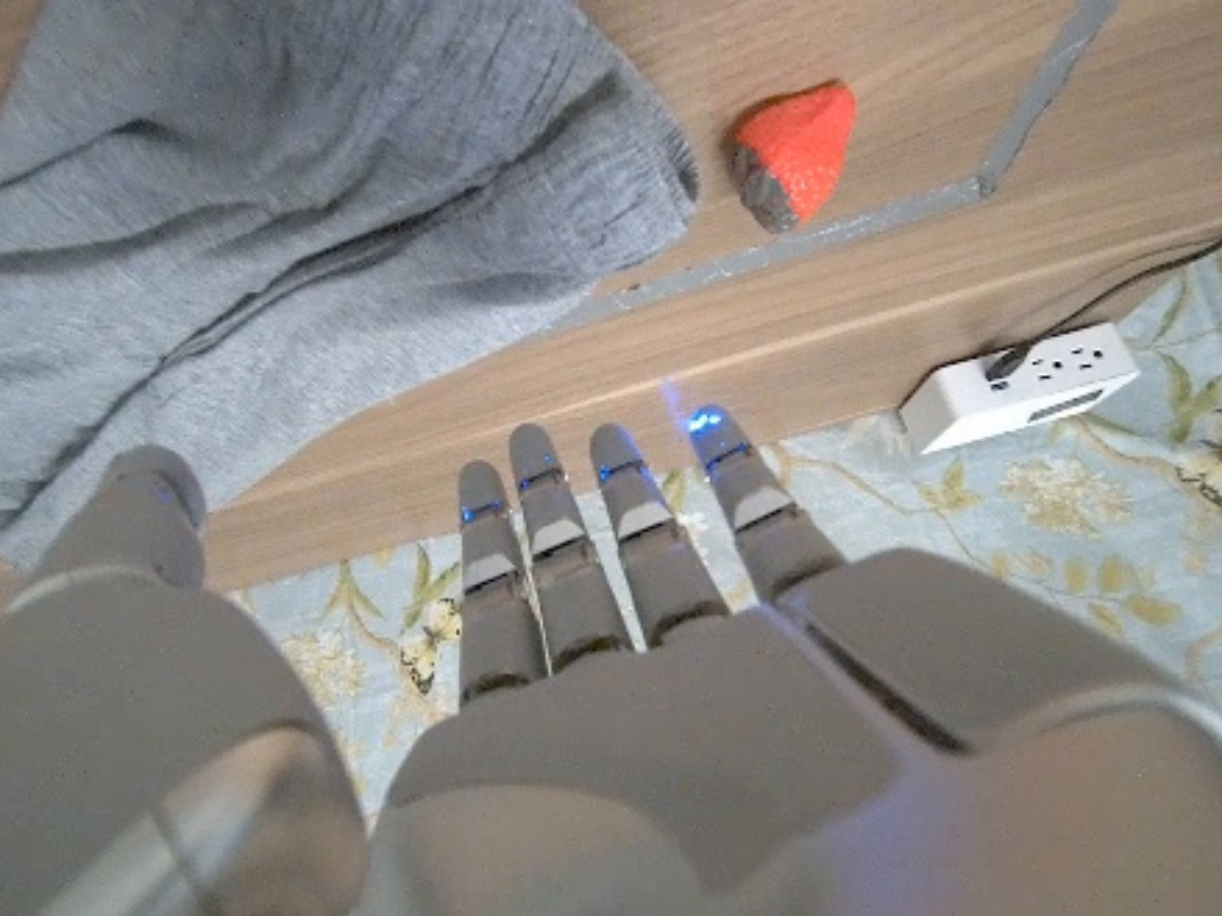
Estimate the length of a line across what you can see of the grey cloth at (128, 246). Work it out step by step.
Physical size ≈ 19.3 cm
Edges: (25, 56), (255, 479)
Apparent size = √((255 − 25)² + (479 − 56)²) = 481 px
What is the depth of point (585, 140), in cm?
19.4
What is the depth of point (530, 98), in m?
0.194
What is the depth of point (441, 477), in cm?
48.8
